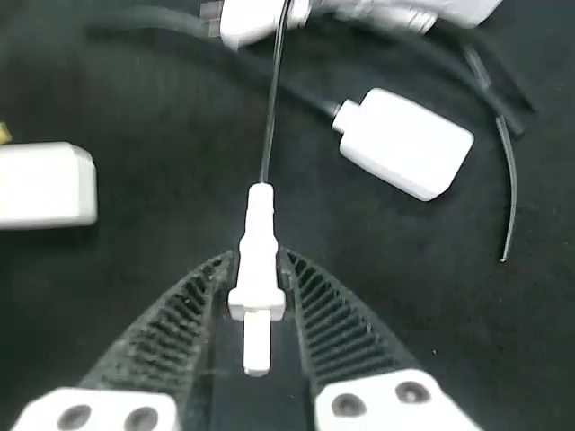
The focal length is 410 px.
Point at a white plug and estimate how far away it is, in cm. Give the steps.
Location: (400, 141)
Edge pixels: (339, 109), (457, 172)
Size in the image = sqrt((457 - 339)^2 + (172 - 109)^2) = 134 px
Physical size ≈ 5.7 cm
Depth = focal length * physical size / size in the image = 410 * 5.7 / 134 = 17.4 cm
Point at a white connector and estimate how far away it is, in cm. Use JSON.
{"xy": [256, 303], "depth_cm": 11.6}
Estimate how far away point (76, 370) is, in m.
0.175
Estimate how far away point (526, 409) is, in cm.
18.0
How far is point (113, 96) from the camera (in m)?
0.189
